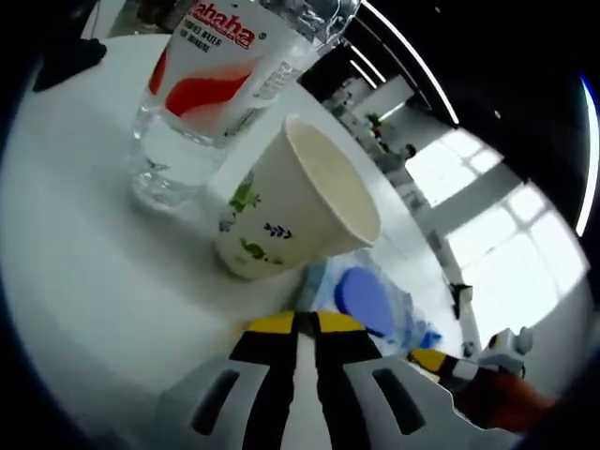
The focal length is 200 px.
[INFO] the paper cup maximum length: 3.3 in
[INFO] closest to lens, the wipes pack or the paper cup: The paper cup
